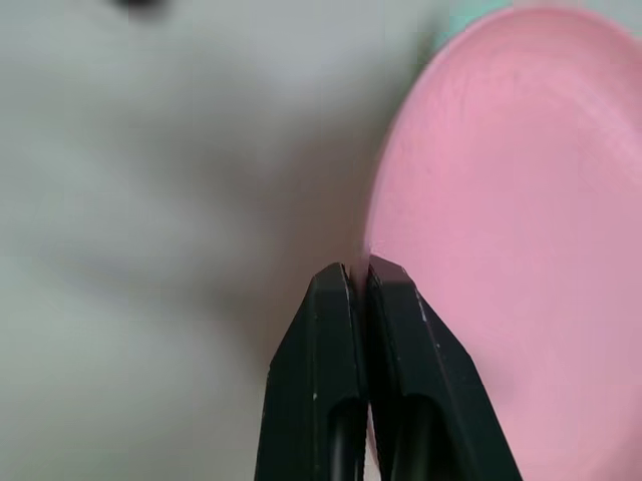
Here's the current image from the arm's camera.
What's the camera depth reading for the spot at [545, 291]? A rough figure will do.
5 in
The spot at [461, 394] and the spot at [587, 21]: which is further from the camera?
The spot at [587, 21]
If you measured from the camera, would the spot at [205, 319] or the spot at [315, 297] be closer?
The spot at [315, 297]
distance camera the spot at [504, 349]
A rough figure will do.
5 in
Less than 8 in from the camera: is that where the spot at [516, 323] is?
Yes
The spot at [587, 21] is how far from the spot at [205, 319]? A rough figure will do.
7 in
